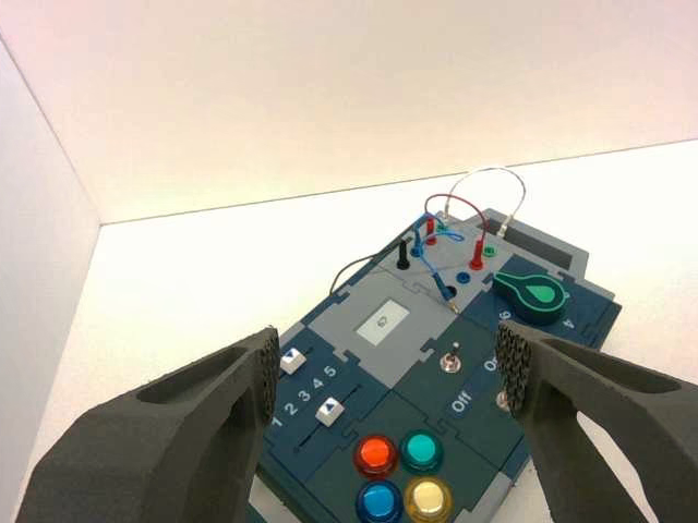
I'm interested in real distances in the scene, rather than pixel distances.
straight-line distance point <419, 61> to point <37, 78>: 43.3 cm
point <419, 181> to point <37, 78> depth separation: 15.6 cm
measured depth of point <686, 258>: 54.7 cm
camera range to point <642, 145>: 68.7 cm
